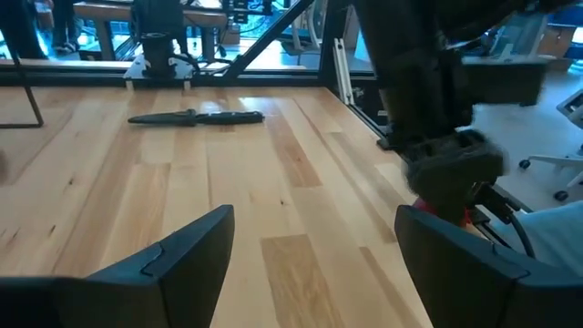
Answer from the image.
Prompt: In the actual world, the surface at x=548, y=149 is how far from the surface at x=21, y=174, in m?
Response: Around 3.425 meters, point to point.

Prompt: Do you think the surface at x=21, y=174 or the surface at x=562, y=76 is closer to the camera?
Response: The surface at x=21, y=174 is the nearer one.

Prompt: Depth to the surface at x=532, y=187, please. (in m)
Response: It's about 2.066 meters away.

Prompt: So how far is the surface at x=83, y=101 from the surface at x=562, y=76, in m?
Response: About 5.353 meters.

Prompt: Is the camera more than 0.09 meters away from the surface at x=446, y=187? (yes/no)
Response: yes

Prompt: Which object lies further away from the lens, the surface at x=91, y=221 or the surface at x=83, y=101?
Response: The surface at x=83, y=101, it's more distant.

